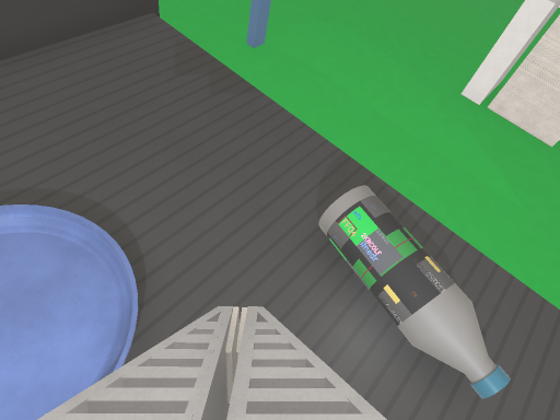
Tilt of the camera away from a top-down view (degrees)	37 deg
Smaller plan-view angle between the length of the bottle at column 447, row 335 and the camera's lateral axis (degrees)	56 deg
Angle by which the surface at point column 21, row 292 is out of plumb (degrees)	90 deg
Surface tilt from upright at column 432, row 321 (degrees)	45 deg
